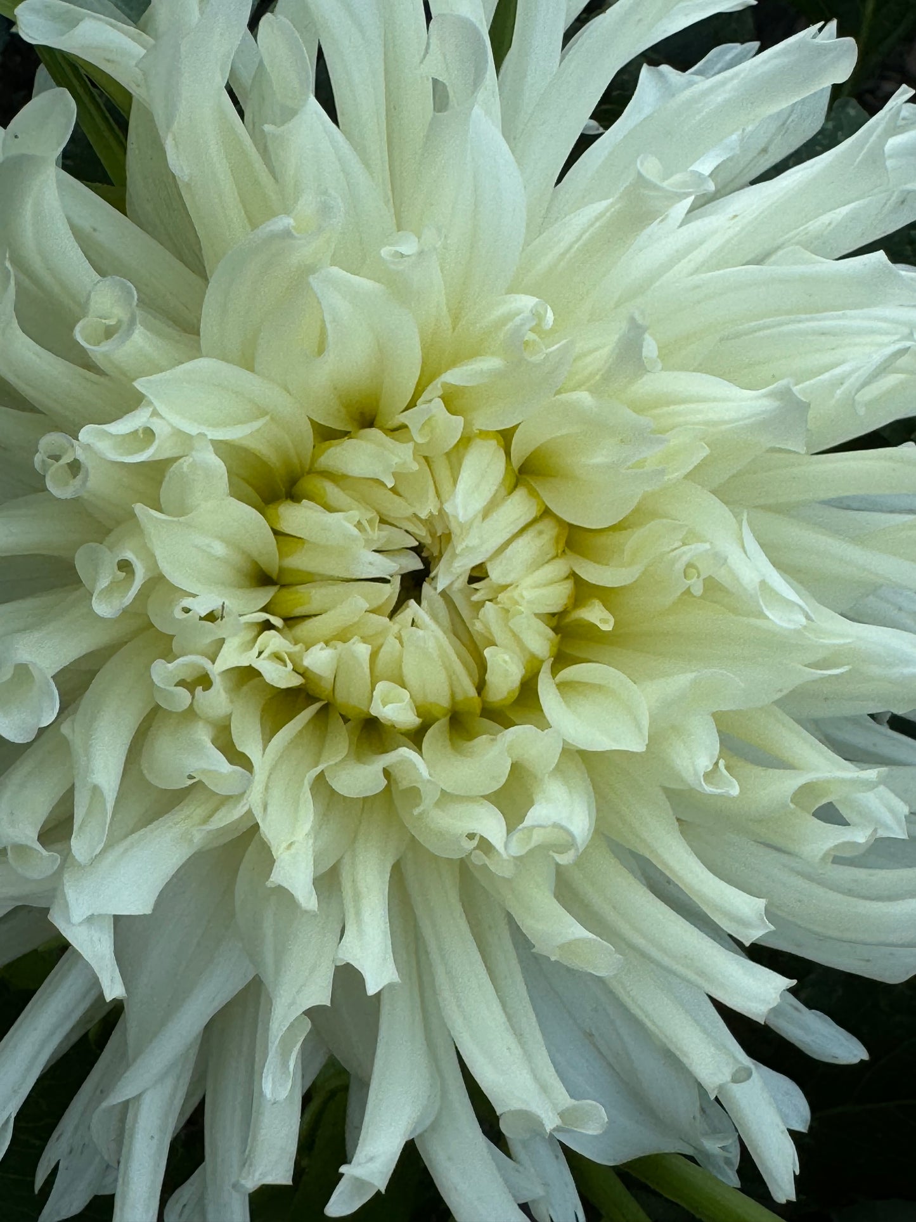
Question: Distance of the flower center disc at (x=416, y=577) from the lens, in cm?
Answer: It's roughly 35.8 cm from the lens.

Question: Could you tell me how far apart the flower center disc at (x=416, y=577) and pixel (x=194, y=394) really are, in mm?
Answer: Close to 54 mm.

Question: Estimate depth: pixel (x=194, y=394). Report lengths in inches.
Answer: Its depth is about 12.9 in.

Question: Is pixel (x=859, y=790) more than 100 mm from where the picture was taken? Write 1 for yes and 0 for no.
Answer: 1

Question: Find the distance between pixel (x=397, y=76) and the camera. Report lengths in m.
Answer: That's 0.341 m.

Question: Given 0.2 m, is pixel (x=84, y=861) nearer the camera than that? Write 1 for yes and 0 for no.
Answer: 0

